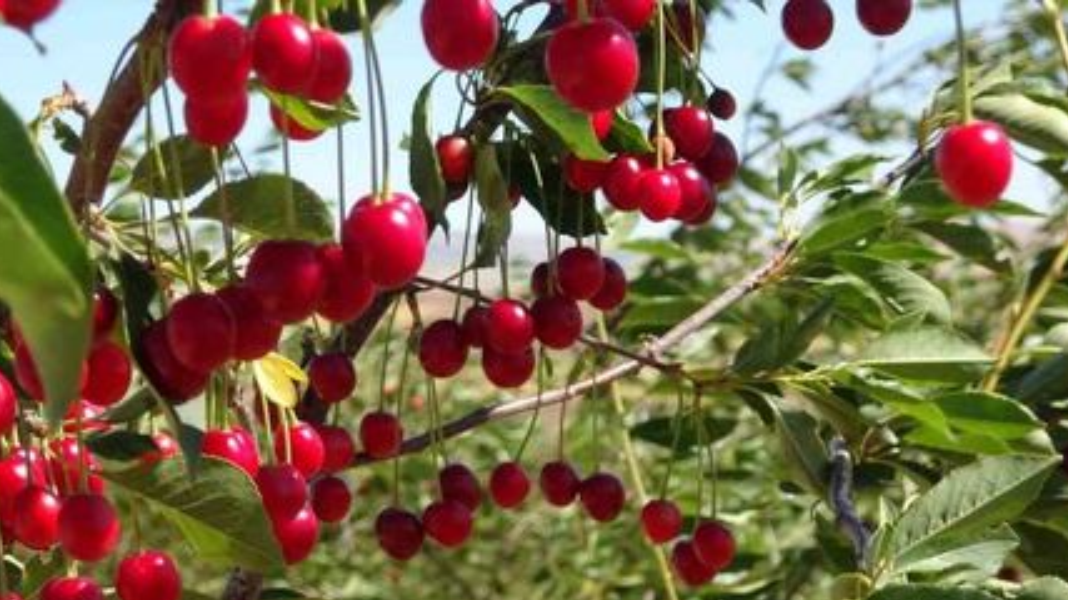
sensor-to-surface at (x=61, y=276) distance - 396 millimeters.
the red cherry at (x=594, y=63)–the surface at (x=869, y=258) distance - 242 millimeters.
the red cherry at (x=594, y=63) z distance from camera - 546 millimeters.
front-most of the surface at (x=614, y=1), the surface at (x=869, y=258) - The surface at (x=614, y=1).
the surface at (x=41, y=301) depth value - 399 millimeters.
